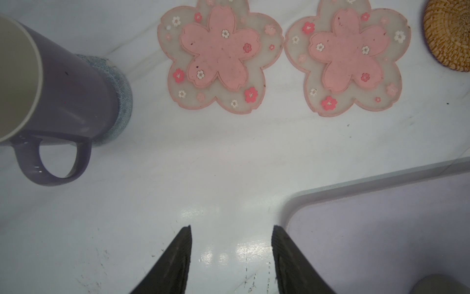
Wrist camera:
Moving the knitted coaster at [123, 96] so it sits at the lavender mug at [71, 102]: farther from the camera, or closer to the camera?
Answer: Closer
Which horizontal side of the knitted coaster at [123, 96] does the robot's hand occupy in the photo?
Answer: Right
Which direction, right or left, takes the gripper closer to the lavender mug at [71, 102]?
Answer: Left
